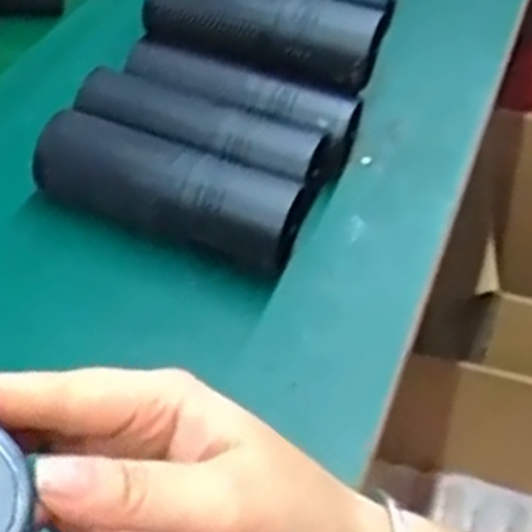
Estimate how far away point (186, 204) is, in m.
0.559
